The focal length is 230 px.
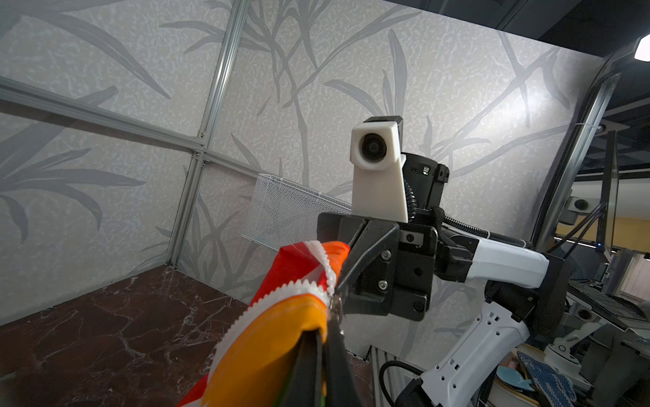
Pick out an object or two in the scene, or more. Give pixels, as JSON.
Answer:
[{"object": "metal zipper slider", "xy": [334, 306]}]

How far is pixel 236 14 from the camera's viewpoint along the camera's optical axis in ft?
2.34

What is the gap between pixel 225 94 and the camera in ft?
2.50

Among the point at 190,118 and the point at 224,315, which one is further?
the point at 190,118

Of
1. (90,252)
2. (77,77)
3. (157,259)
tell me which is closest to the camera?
(77,77)

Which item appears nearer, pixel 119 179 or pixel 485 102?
pixel 119 179

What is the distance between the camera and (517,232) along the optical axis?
642 mm

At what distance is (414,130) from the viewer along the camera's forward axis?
0.67 meters

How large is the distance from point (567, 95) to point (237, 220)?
3.310 feet

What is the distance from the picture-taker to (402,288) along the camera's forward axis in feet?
0.59

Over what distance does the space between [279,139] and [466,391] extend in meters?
0.71

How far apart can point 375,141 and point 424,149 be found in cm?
57.0

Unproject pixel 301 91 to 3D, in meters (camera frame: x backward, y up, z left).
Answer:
(-0.722, 0.331, 0.069)

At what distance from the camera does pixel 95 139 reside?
0.49 meters

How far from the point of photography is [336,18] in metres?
0.69

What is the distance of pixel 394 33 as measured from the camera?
0.67m

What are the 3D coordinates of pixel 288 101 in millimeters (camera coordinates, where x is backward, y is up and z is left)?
(-731, 304, 113)

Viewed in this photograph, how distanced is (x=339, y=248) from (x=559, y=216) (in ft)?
2.47
